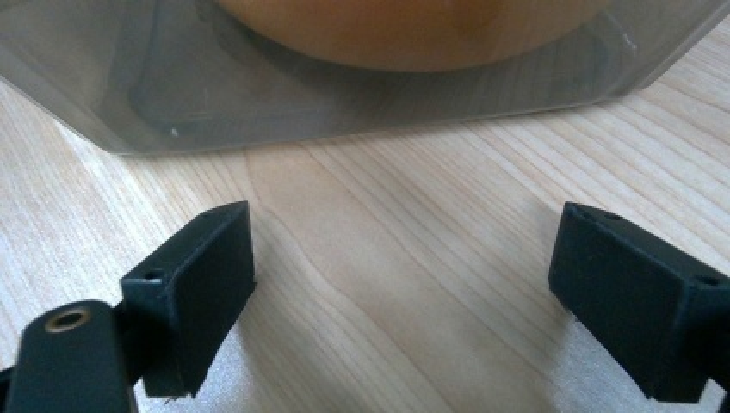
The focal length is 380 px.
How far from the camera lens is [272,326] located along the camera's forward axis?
0.096m

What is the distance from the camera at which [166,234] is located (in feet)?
0.353

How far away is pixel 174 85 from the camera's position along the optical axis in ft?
0.301

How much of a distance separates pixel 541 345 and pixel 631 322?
0.098ft

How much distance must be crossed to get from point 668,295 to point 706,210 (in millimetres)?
73

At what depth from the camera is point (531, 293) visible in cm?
9.9

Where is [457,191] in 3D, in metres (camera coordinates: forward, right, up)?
(0.113, 0.028, 0.004)

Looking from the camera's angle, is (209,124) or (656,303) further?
(209,124)

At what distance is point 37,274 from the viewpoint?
0.103 meters

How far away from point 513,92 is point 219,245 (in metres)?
0.094

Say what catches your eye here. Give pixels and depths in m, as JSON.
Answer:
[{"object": "container wall", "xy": [345, 95], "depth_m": 0.104}]

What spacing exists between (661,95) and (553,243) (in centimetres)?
7.5

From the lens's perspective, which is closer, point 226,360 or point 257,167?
point 226,360

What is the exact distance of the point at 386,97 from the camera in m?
0.107

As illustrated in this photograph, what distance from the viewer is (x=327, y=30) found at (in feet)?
0.273

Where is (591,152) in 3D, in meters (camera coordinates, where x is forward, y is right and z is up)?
(0.119, 0.073, 0.017)

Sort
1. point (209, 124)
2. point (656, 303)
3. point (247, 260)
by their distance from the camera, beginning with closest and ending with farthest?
point (656, 303)
point (247, 260)
point (209, 124)

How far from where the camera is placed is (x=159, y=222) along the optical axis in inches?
4.33
